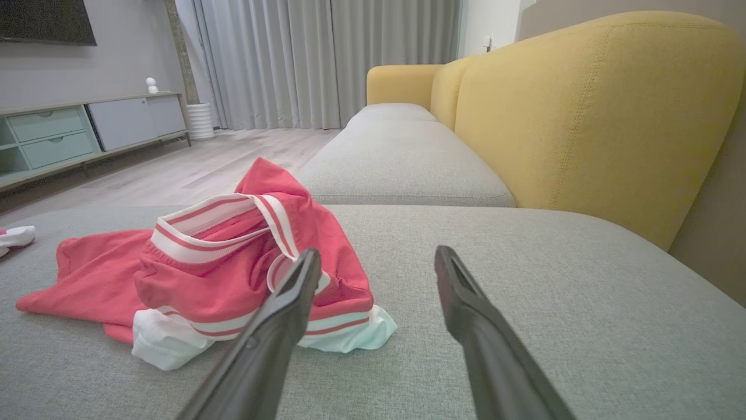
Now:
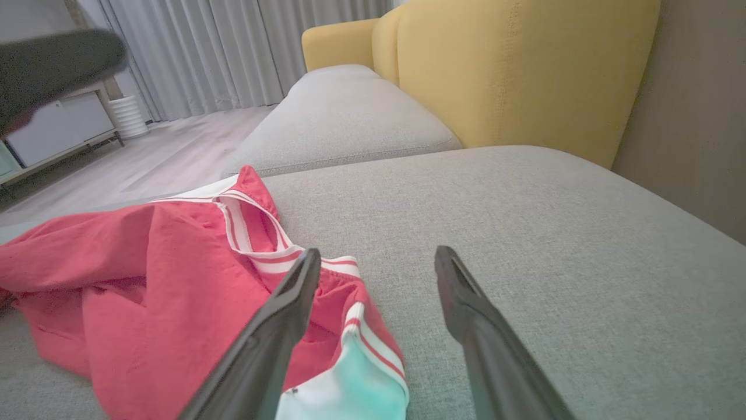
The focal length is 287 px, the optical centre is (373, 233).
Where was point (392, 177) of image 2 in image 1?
[450, 228]
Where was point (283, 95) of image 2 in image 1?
[341, 123]
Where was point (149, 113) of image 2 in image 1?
[218, 120]
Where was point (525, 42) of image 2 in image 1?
[595, 116]
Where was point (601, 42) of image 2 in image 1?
[673, 125]
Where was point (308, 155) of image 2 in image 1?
[365, 188]
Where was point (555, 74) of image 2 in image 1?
[622, 150]
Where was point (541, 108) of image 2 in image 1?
[603, 180]
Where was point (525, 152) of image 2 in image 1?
[585, 223]
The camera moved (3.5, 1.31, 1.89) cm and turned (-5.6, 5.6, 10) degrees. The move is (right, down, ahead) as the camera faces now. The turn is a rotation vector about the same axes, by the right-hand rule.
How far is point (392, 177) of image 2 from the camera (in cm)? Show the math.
Match in image 1: (450, 228)
Lens distortion: small
With the camera's turn undone = (450, 228) rotated by (5.6, -5.6, -10) degrees = (417, 190)
Parallax in x = 417 − 392 = 25 px
Pixels from centre = 417 − 373 = 44 px
Depth = (focal length × move right − pixels from centre × move ahead) / parallax = (287 × 3.5 − 44 × 1.89) / 25 = (1004.5 − 83.16) / 25 = 921.34 / 25 = 36.9 cm
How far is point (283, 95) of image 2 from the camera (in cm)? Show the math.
Match in image 1: (341, 123)
Lens distortion: small
With the camera's turn undone = (341, 123) rotated by (5.6, -5.6, -10) degrees = (288, 97)
Parallax in x = 288 − 283 = 5 px, too small to triangulate
Depth ≈ 340.0 cm
